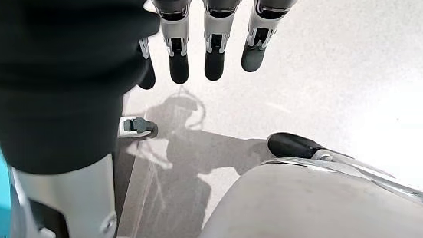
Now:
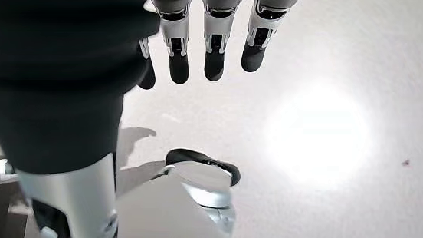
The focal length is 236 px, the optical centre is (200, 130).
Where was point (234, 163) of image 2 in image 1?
[334, 150]
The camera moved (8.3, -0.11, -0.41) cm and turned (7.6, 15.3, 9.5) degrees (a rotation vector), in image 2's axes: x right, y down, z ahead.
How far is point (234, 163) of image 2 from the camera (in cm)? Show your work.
Same point in image 1: (334, 150)
Lens distortion: small
With the camera's turn undone = (334, 150) rotated by (-7.6, -15.3, -9.5) degrees = (265, 163)
Shift in x = 265 - 234 = 31 px
Pixels from centre = 265 - 200 = 65 px
Depth = (focal length * move right - pixels from centre * move ahead) / shift = (236 * 8.3 - 65 * (-0.41)) / 31 = (1958.8 - (-26.65)) / 31 = 1985.45 / 31 = 64.0 cm
